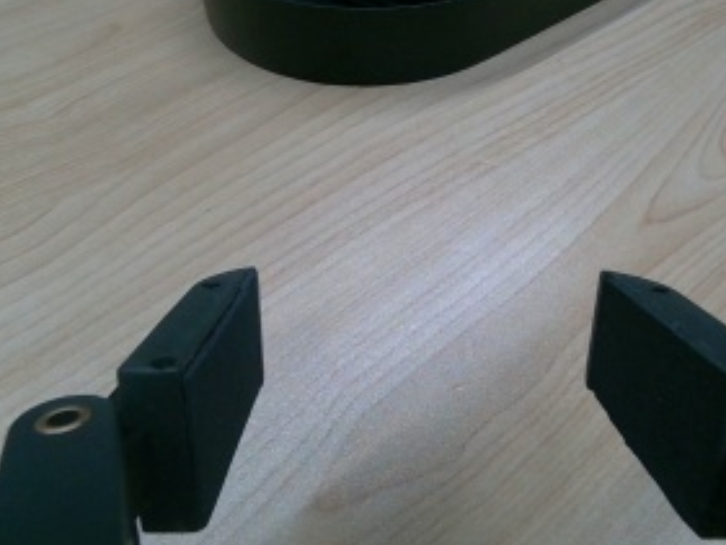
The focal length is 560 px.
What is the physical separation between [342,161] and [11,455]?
148 millimetres

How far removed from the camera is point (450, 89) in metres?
0.22

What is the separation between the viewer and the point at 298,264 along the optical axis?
0.543ft

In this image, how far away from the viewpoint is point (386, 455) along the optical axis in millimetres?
130

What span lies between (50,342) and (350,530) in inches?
3.71

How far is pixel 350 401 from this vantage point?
5.45 inches

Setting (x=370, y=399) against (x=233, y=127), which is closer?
(x=370, y=399)

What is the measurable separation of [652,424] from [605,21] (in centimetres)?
21.9

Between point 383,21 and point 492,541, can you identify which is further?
point 383,21

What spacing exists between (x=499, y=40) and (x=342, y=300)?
13.6 cm

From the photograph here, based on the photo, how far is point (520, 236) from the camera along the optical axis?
0.558 ft

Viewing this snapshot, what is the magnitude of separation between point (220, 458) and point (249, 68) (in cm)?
18.6

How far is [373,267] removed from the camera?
164 mm

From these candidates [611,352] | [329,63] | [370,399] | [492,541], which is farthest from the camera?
[329,63]

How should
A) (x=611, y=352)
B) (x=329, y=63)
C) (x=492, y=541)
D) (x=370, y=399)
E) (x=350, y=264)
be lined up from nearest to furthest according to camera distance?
(x=611, y=352), (x=492, y=541), (x=370, y=399), (x=350, y=264), (x=329, y=63)

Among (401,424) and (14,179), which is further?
(14,179)

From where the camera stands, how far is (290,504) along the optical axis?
0.406ft

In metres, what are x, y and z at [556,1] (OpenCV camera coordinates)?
(0.081, -0.113, 0.232)

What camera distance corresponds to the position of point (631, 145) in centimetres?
19.5

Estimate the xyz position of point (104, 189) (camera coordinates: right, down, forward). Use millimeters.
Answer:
(-85, -27, 187)

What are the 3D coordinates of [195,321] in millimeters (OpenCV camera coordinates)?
(-24, 7, 80)

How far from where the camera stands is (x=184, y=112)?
0.694ft

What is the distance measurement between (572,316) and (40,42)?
0.24 m
